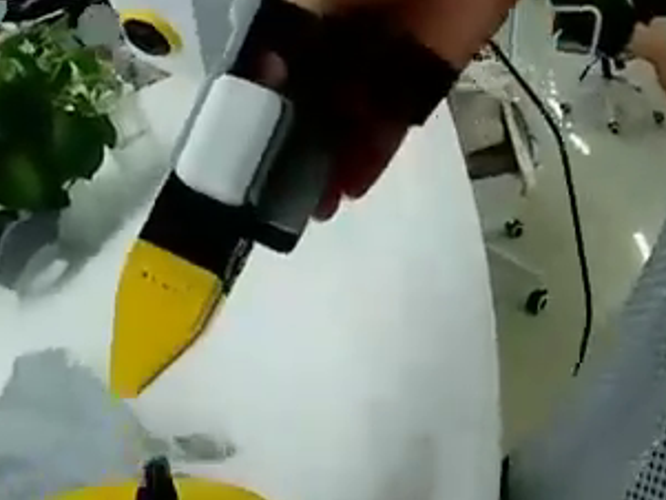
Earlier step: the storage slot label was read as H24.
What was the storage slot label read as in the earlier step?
H24

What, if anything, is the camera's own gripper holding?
No object can be seen held in the camera's own gripper.

How far does the white table at pixel <368, 355> sit from the potted plant at pixel <14, 147>? Answer in inches. Roughly is fine.
about 19 inches

which is deeper the spot at pixel <133, 432> or the potted plant at pixel <14, 147>
the potted plant at pixel <14, 147>

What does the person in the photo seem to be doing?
Holding a handheld device over a table

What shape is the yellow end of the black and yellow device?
Tapered, like a wedge

Compute the depth of the white table at pixel <368, 355> in camera coordinates. Answer in inches. Roughly is fine.
about 11 inches

Judging from the image, how far is the spot at pixel <242, 27> from the spot at pixel <193, 419>? Answer in inches. Roughly is fine.
about 9 inches

